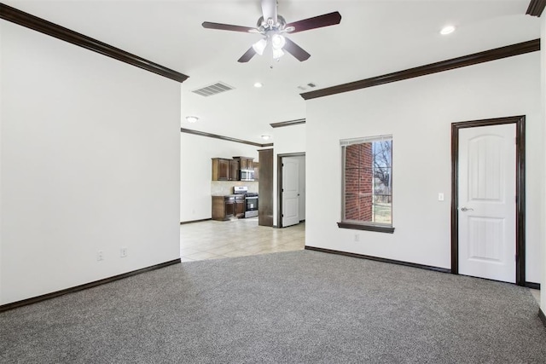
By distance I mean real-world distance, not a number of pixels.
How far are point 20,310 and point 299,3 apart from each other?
13.1ft

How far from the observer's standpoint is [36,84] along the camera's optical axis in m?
2.83

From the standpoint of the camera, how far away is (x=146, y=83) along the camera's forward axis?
3.81m

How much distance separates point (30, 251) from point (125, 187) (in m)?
1.16

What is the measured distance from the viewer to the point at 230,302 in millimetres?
2834

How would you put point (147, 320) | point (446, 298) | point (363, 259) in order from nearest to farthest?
1. point (147, 320)
2. point (446, 298)
3. point (363, 259)

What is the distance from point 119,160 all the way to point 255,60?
2233 mm

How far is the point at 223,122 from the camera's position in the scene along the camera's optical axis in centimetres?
731

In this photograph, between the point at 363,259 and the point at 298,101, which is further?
the point at 298,101

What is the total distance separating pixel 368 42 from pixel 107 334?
3.98 metres

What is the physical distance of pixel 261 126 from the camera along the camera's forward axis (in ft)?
25.6

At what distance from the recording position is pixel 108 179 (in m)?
3.41

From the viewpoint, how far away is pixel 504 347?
206 centimetres

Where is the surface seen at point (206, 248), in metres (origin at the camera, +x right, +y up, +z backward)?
(-1.27, -1.28, -5.23)

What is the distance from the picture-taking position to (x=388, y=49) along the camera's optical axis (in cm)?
343

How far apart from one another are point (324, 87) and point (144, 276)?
4051mm

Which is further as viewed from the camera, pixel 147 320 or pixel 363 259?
pixel 363 259

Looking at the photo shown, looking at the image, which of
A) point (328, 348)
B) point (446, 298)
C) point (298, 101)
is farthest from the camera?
point (298, 101)

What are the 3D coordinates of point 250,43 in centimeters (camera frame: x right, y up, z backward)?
(-27, 167, -329)

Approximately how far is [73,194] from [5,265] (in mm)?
869

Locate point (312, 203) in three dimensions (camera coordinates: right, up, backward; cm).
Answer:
(73, -39, -500)

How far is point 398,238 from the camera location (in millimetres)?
4121

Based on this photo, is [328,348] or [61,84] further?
[61,84]
